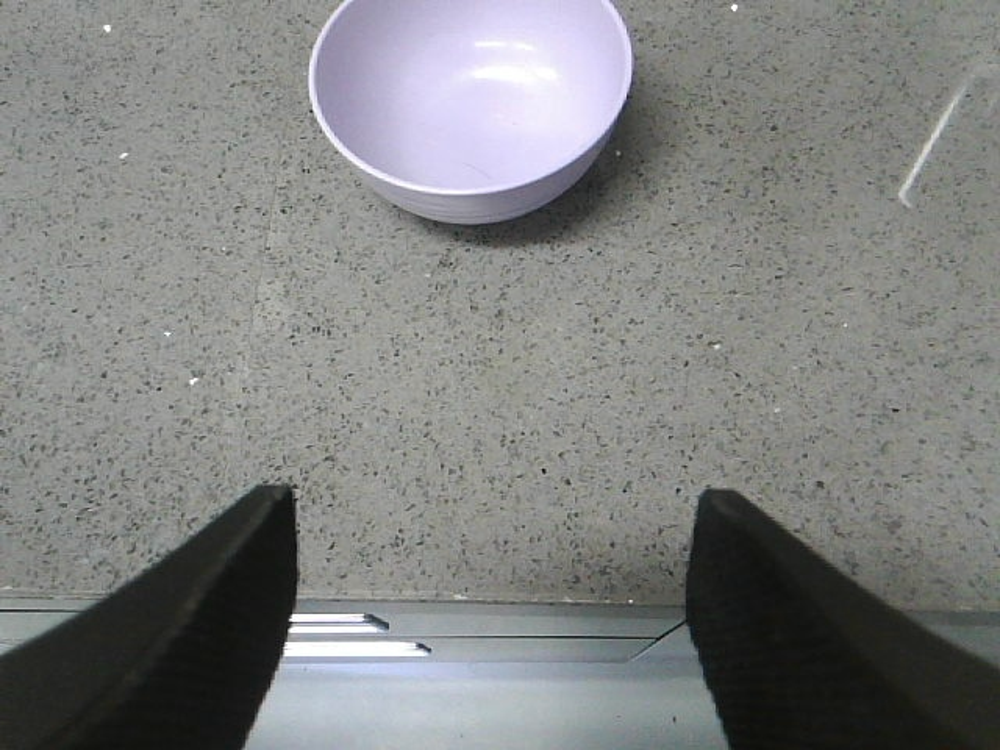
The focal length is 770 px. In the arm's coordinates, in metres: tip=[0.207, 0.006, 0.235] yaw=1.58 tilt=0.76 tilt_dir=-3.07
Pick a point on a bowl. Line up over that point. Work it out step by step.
Bowl: at (471, 108)
Where the gripper would land: (513, 614)
Gap right in the image ~ -0.020 m
Gap up in the image ~ 0.226 m
Image right, in the arm's axes = (cos(yaw), sin(yaw)) = (cos(1.58), sin(1.58)) = (-0.009, 1.000)
Image up, in the arm's axes = (-sin(yaw), cos(yaw)) = (-1.000, -0.009)
Move = gap right * image right + gap up * image up = -0.020 * (-0.009, 1.000) + 0.226 * (-1.000, -0.009) = (-0.226, -0.022) m
New position = tip + move = (0.207, 0.006) + (-0.226, -0.022) = (-0.019, -0.016) m
Distance to move = sqrt((-0.226)**2 + (-0.022)**2) = 0.227 m
Lined up to begin with (within 0.02 m)? 0.227 >= 0.02, so no
